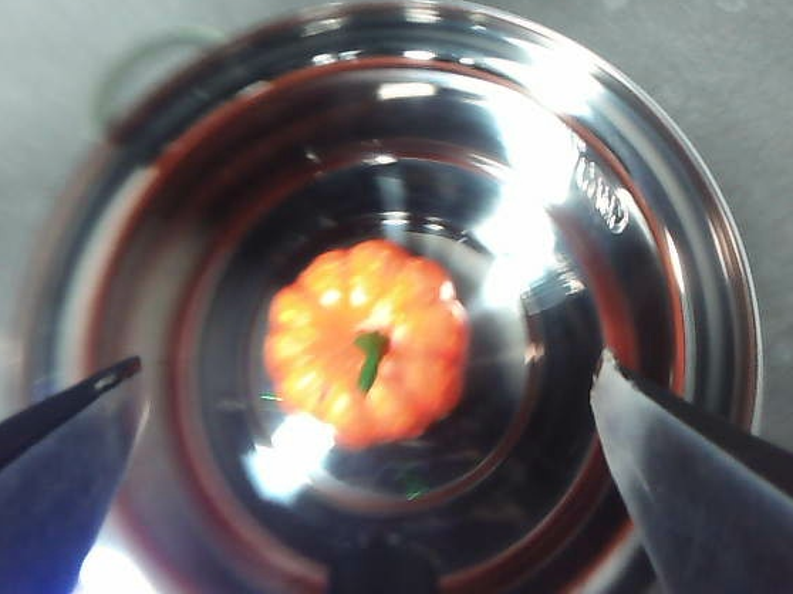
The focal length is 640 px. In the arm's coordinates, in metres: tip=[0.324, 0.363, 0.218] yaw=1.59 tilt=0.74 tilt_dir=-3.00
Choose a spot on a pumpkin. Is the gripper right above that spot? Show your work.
Pumpkin: at (367, 341)
Going straight down, the gripper lands at: (409, 445)
Error right in the picture ≈ -0.010 m
Error up in the picture ≈ 0.026 m
Picture right, in the arm's axes = (cos(yaw), sin(yaw)) = (cos(1.59), sin(1.59)) = (-0.019, 1.000)
Picture up, in the arm's axes = (-sin(yaw), cos(yaw)) = (-1.000, -0.019)
Move = error right * picture right + error up * picture up = -0.010 * (-0.019, 1.000) + 0.026 * (-1.000, -0.019) = (-0.026, -0.010) m
New position = tip + move = (0.324, 0.363) + (-0.026, -0.010) = (0.298, 0.353) m
Length of the move = sqrt((-0.026)^2 + (-0.010)^2) = 0.028 m
Lined up (within 0.02 m)? 0.028 >= 0.02, so no
